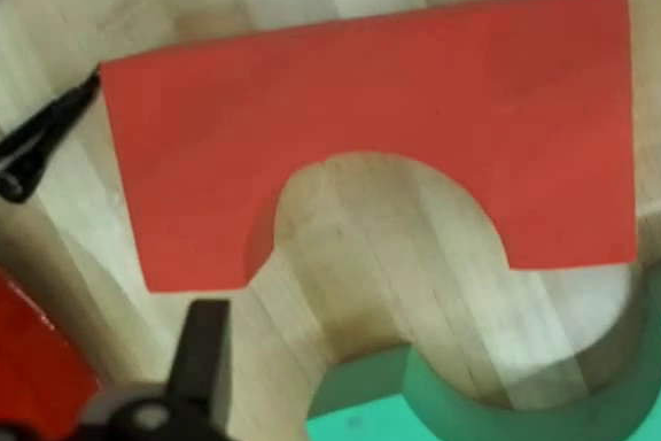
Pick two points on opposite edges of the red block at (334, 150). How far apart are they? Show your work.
True size ~ 15.1 cm
Edges: (119, 171), (631, 123)
Size in pixels = sqrt((631 - 119)**2 + (171 - 123)**2) = 514 px
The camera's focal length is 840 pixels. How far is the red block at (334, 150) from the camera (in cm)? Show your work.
Distance from the camera = focal length * true size / size in pixels = 840 * 15.1 / 514 = 24.7 cm
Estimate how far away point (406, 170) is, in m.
0.28
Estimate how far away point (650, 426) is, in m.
0.25
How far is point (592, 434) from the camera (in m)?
0.27
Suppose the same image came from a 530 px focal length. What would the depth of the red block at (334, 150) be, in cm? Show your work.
Distance from the camera = focal length * true size / size in pixels = 530 * 15.1 / 514 = 15.6 cm
